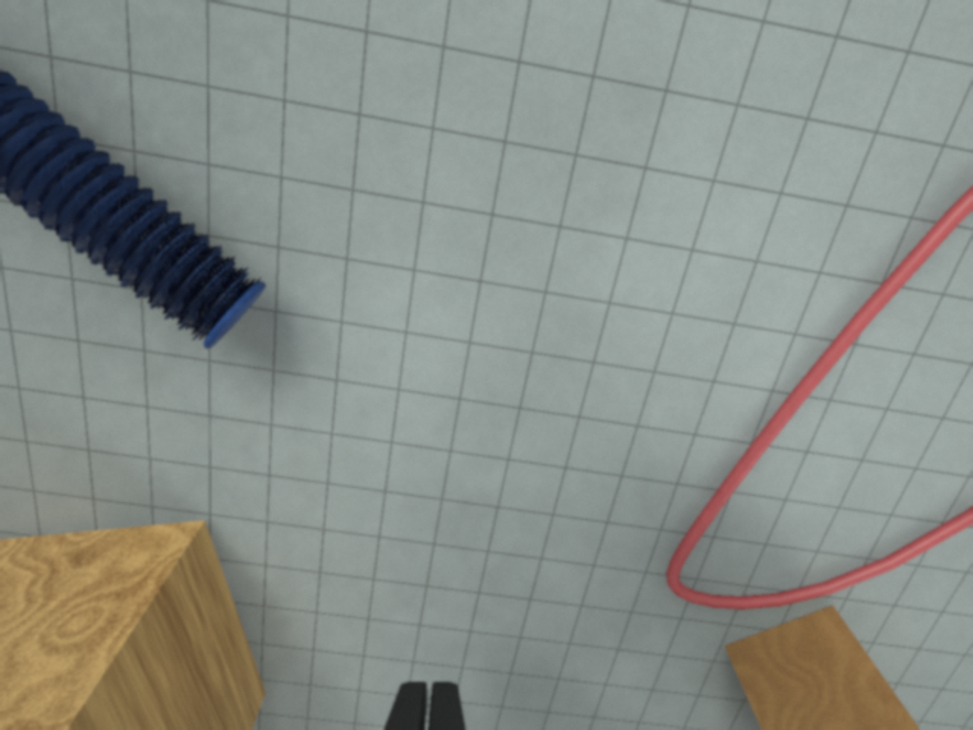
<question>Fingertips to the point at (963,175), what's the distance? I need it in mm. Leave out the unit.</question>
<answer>138</answer>
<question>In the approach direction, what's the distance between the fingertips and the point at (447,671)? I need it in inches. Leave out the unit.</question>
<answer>1.4</answer>
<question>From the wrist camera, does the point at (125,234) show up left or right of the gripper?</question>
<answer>left</answer>
